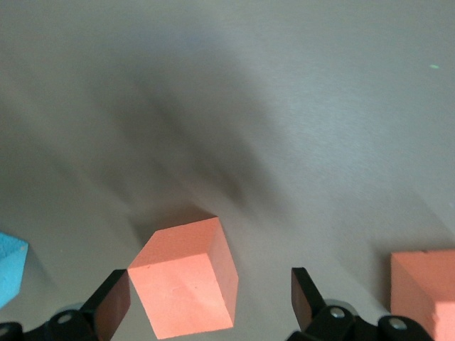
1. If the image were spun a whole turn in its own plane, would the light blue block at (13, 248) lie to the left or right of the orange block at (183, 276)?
Left.
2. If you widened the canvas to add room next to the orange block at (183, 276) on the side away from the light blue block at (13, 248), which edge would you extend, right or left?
Right.
